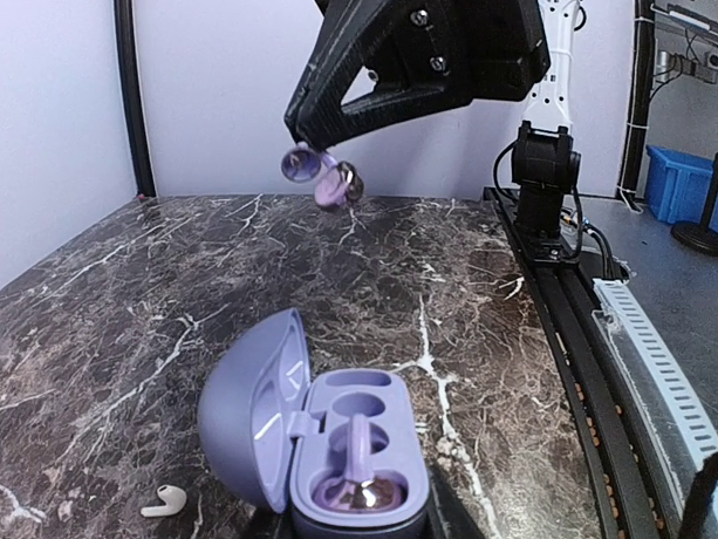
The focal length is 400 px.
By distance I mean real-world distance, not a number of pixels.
**Question:** Between point [631, 503] and point [467, 345], how far is it?
**Answer:** 7.4 inches

**Question:** Between point [42, 500] and point [665, 347], how far is it?
**Answer:** 20.7 inches

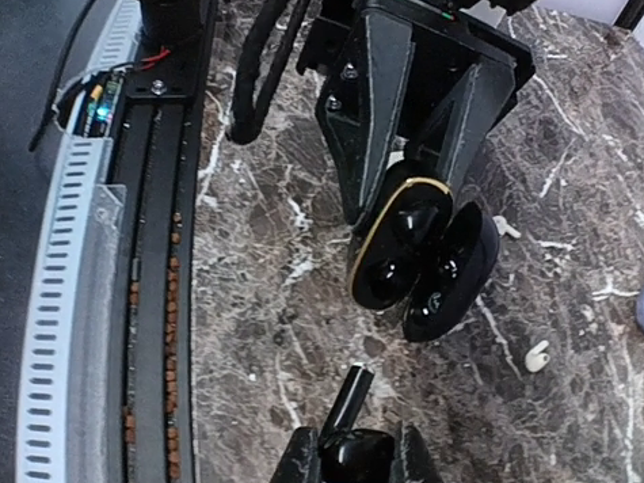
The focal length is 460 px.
**Question:** Between point [162, 482] and point [415, 18], how far is it?
**Answer:** 11.8 inches

**Question:** Between point [98, 187] and point [400, 94], how far is it?
**Answer:** 11.4 inches

